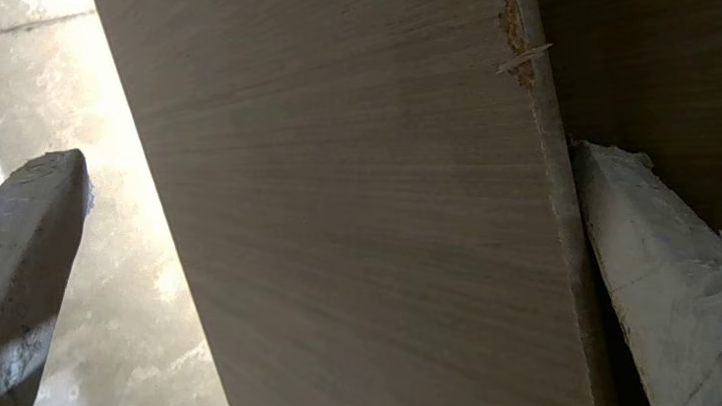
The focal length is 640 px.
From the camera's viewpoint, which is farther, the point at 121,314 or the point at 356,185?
the point at 121,314

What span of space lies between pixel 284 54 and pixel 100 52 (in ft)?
1.319

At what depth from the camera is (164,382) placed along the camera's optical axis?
20.86 inches

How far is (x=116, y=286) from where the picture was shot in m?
0.506

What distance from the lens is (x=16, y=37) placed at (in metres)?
0.457

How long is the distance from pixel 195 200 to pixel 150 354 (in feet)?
1.071

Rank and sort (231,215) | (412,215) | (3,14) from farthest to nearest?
(3,14) → (231,215) → (412,215)

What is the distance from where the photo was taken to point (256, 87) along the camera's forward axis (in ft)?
0.561

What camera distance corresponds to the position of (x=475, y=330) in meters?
0.133

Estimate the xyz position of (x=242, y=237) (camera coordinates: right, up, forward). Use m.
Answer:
(-0.042, -0.012, 0.217)

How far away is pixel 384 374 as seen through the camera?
168 millimetres

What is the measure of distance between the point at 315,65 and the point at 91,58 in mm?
411

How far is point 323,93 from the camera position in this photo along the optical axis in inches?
5.84

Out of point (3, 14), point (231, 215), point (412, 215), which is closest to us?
point (412, 215)

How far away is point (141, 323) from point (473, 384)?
439mm

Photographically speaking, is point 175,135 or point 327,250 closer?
point 327,250

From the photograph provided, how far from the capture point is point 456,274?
13.2 centimetres

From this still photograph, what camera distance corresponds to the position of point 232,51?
17.6 cm

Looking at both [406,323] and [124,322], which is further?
[124,322]

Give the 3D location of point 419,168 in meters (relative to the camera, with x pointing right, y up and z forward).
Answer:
(0.012, 0.007, 0.133)

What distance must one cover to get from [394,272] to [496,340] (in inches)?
1.15

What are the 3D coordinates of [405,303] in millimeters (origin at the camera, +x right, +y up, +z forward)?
(10, -24, 150)
